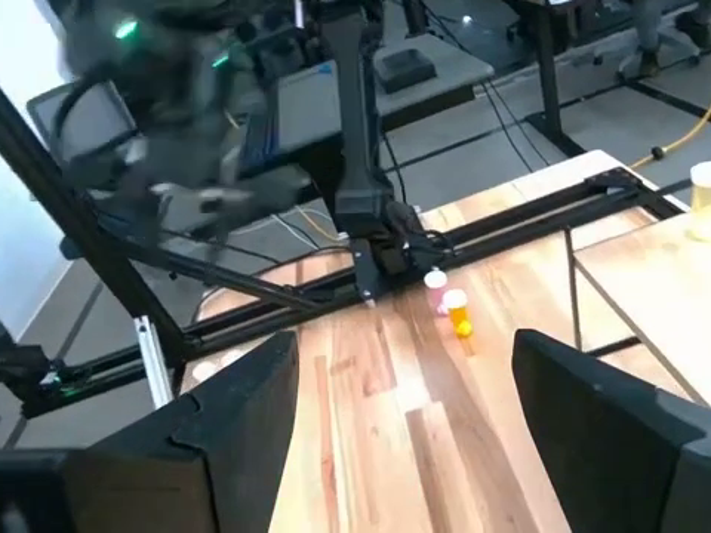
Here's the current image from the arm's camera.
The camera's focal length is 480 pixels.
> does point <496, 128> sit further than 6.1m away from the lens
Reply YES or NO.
NO
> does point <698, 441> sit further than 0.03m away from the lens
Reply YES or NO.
YES
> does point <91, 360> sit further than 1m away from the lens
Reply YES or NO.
NO
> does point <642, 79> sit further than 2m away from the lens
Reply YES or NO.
YES
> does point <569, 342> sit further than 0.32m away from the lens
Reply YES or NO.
YES
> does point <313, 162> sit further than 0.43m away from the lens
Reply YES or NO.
YES
